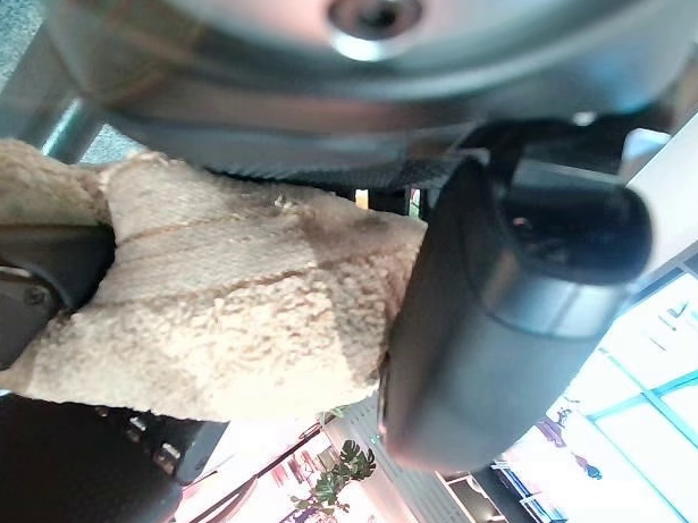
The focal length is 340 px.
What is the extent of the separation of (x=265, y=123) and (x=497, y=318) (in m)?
0.047

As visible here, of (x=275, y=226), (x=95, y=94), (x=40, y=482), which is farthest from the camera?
(x=40, y=482)

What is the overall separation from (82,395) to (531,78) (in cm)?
12.0

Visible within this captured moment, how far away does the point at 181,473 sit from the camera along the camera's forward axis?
13.8cm

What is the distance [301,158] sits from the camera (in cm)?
6.3

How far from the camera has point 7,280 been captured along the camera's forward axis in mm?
84

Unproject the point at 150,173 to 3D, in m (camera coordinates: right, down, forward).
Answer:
(-0.050, -0.022, 0.090)

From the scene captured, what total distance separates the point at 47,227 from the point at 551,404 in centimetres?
12.6

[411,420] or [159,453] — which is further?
[159,453]

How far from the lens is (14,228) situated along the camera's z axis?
0.293ft

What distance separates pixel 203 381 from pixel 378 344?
0.139 feet

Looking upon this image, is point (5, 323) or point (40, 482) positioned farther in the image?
point (40, 482)

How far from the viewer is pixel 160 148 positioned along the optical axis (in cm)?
6.6

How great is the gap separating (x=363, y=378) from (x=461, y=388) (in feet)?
0.087

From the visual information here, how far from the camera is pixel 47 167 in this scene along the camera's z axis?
10.0 cm

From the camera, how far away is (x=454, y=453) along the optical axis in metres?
0.075

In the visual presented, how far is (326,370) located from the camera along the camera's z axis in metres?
0.079

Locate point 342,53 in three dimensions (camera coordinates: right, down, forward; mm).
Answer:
(-1, -27, 45)

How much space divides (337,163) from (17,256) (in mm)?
83

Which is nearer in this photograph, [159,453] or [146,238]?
[146,238]

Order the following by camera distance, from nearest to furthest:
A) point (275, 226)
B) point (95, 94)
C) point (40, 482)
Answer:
point (95, 94), point (275, 226), point (40, 482)

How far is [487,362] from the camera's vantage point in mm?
56

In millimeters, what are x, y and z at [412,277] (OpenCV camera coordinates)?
(13, 3, 70)
